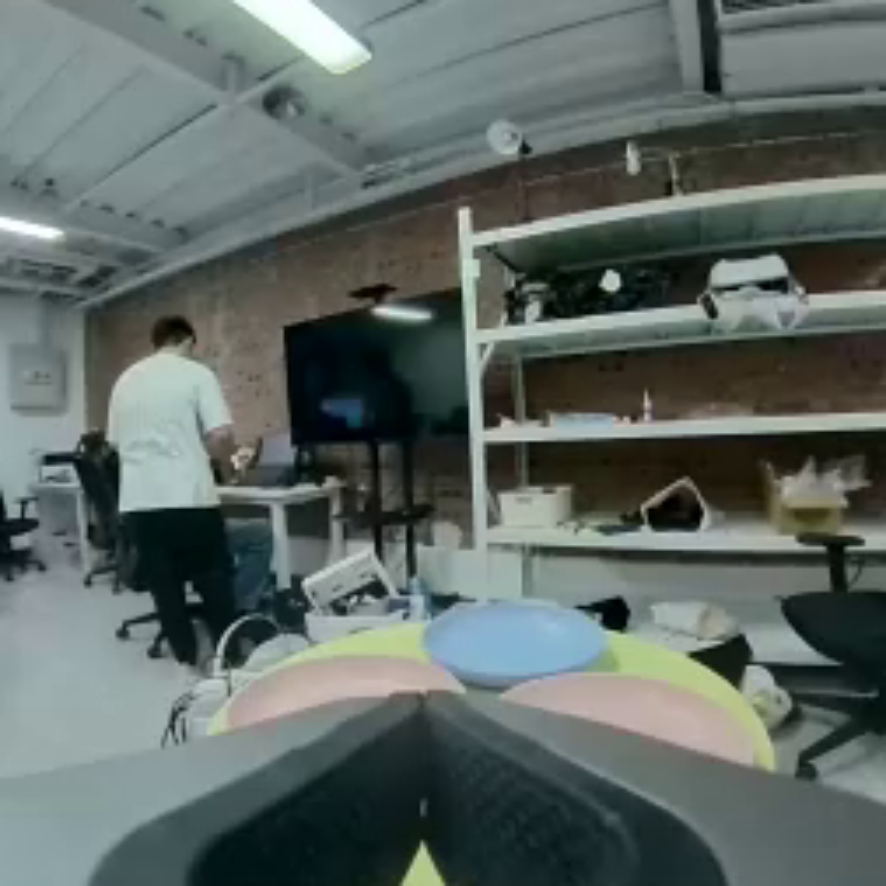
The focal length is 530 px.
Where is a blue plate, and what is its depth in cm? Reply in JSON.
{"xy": [495, 642], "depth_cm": 73.9}
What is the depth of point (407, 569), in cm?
277.2
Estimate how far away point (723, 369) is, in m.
2.285
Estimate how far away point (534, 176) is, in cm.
269.8
